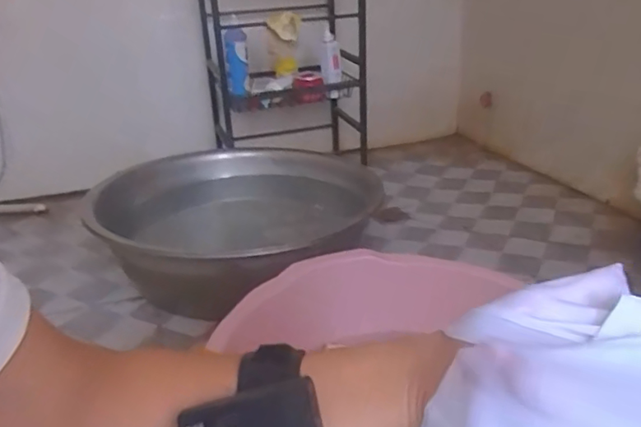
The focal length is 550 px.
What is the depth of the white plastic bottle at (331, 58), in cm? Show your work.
Edges: (328, 26), (335, 99)
Physical span ~ 24.4 cm
Span in the image = sqrt((335 - 328)**2 + (99 - 26)**2) = 73 px
Distance = focal length * physical span / span in the image = 550 * 24.4 / 73 = 183.8 cm
